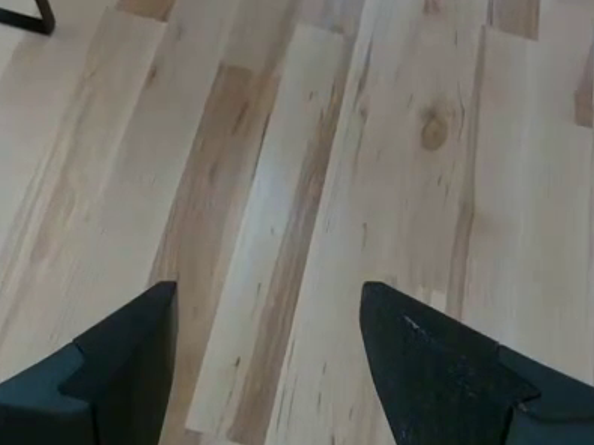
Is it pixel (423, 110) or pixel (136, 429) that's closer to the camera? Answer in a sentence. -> In this photo, of pixel (423, 110) and pixel (136, 429), the one closer to the camera is pixel (136, 429).
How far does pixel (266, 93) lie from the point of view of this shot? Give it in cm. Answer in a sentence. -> The camera sees pixel (266, 93) at a depth of 33.0 centimetres.
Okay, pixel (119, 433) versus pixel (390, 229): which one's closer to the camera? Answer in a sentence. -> Between pixel (119, 433) and pixel (390, 229), the lens is nearest to pixel (119, 433).
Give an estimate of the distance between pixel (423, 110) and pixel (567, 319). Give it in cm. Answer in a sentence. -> The direct distance between pixel (423, 110) and pixel (567, 319) works out to 16.1 centimetres.
